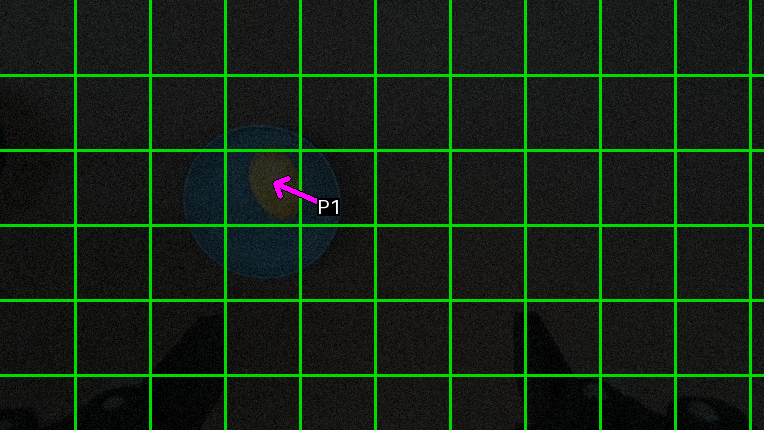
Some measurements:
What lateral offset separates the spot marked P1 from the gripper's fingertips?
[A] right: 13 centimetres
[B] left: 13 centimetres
B

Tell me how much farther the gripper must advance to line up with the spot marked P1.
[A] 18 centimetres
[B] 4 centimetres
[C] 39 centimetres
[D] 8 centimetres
C

